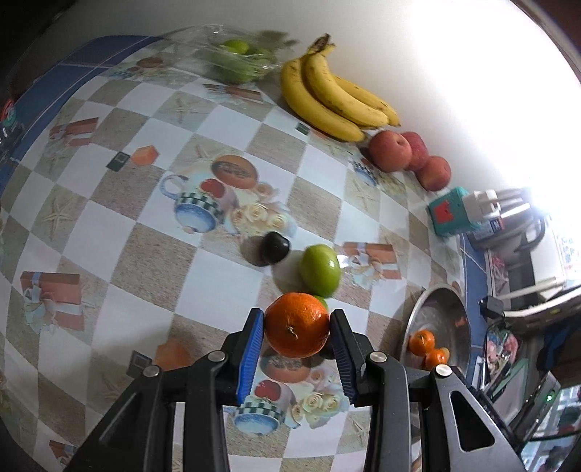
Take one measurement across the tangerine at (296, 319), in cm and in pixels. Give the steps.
Physical span ≈ 3.9 cm
Edge pixels: (296, 292), (296, 358)
Apparent span = 358 - 292 = 66 px
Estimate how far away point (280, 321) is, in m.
0.120
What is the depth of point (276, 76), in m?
0.308
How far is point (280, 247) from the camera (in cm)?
20.1
